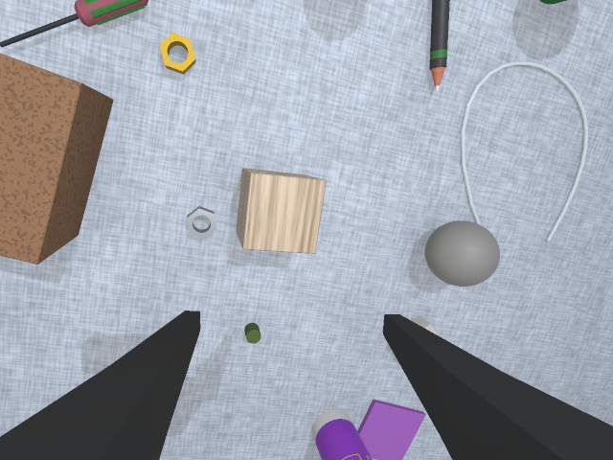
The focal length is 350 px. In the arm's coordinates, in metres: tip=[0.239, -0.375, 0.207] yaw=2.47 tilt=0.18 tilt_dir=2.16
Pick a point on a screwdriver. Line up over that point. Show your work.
Screwdriver: pixel (87, 15)
Spot straight below the gripper: (234, 208)
Gap right in the image ~ -0.114 m
Gap up in the image ~ 0.153 m
Image right, in the arm's axes = (cos(yaw), sin(yaw)) = (cos(2.47), sin(2.47)) = (-0.783, 0.622)
Image up, in the arm's axes = (-sin(yaw), cos(yaw)) = (-0.622, -0.783)
Move = gap right * image right + gap up * image up = -0.114 * (-0.783, 0.622) + 0.153 * (-0.622, -0.783) = (-0.006, -0.191) m
Goal = tip + move = (0.239, -0.375) + (-0.006, -0.191) = (0.233, -0.566) m
Distance to move = sqrt((-0.006)**2 + (-0.191)**2) = 0.191 m
Lined up to begin with (within 0.02 m)? 0.191 >= 0.02, so no
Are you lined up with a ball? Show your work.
Ball: pixel (462, 253)
Spot straight below the gripper: (234, 208)
Gap right in the image ~ 0.206 m
Gap up in the image ~ -0.034 m
Image right, in the arm's axes = (cos(yaw), sin(yaw)) = (cos(2.47), sin(2.47)) = (-0.783, 0.622)
Image up, in the arm's axes = (-sin(yaw), cos(yaw)) = (-0.622, -0.783)
Move = gap right * image right + gap up * image up = 0.206 * (-0.783, 0.622) + (-0.034) * (-0.622, -0.783) = (-0.140, 0.155) m
Goal = tip + move = (0.239, -0.375) + (-0.140, 0.155) = (0.099, -0.220) m
Distance to move = sqrt((-0.140)**2 + 0.155**2) = 0.209 m
Lined up (within 0.02 m)? 0.209 >= 0.02, so no
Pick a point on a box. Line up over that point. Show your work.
Box: pixel (22, 159)
Spot straight below the gripper: (234, 208)
Gap right in the image ~ -0.143 m
Gap up in the image ~ 0.048 m
Image right, in the arm's axes = (cos(yaw), sin(yaw)) = (cos(2.47), sin(2.47)) = (-0.783, 0.622)
Image up, in the arm's axes = (-sin(yaw), cos(yaw)) = (-0.622, -0.783)
Move = gap right * image right + gap up * image up = -0.143 * (-0.783, 0.622) + 0.048 * (-0.622, -0.783) = (0.082, -0.127) m
Goal = tip + move = (0.239, -0.375) + (0.082, -0.127) = (0.321, -0.502) m
Distance to move = sqrt(0.082**2 + (-0.127)**2) = 0.151 m
Lined up to begin with (within 0.02 m)? 0.151 >= 0.02, so no
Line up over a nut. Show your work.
Nut: pixel (197, 231)
Spot straight below the gripper: (234, 208)
Gap right in the image ~ -0.036 m
Gap up in the image ~ -0.019 m
Image right, in the arm's axes = (cos(yaw), sin(yaw)) = (cos(2.47), sin(2.47)) = (-0.783, 0.622)
Image up, in the arm's axes = (-sin(yaw), cos(yaw)) = (-0.622, -0.783)
Move = gap right * image right + gap up * image up = -0.036 * (-0.783, 0.622) + (-0.019) * (-0.622, -0.783) = (0.040, -0.008) m
Goal = tip + move = (0.239, -0.375) + (0.040, -0.008) = (0.279, -0.383) m
Distance to move = sqrt(0.040**2 + (-0.008)**2) = 0.041 m
Lined up to begin with (within 0.02 m)? 0.041 >= 0.02, so no
